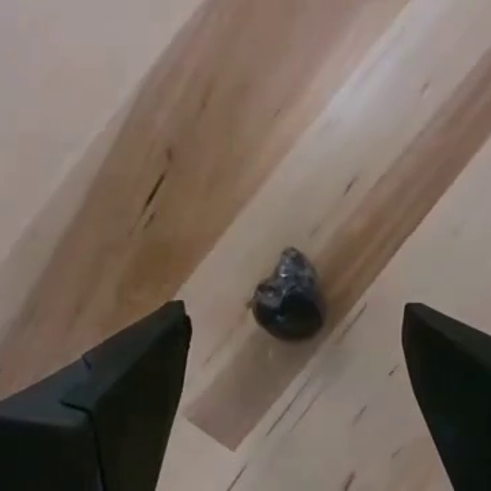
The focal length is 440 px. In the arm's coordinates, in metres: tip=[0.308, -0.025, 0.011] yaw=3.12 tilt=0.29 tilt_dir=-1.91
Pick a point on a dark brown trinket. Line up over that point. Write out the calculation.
Dark brown trinket: pixel (288, 295)
Where the gripper would land: (292, 313)
Gap right in the picture ≈ -0.001 m
Gap up in the picture ≈ 0.005 m
Picture right, in the arm's axes = (cos(yaw), sin(yaw)) = (cos(3.12), sin(3.12)) = (-1.000, 0.022)
Picture up, in the arm's axes = (-sin(yaw), cos(yaw)) = (-0.022, -1.000)
Move = gap right × picture right + gap up × picture up = -0.001 × (-1.000, 0.022) + 0.005 × (-0.022, -1.000) = (0.001, -0.005) m
Target = tip + move = (0.308, -0.025) + (0.001, -0.005) = (0.309, -0.030) m
Distance to move = √(0.001² + (-0.005)²) = 0.005 m
Lined up already (within 0.02 m)? 0.005 < 0.02, so yes
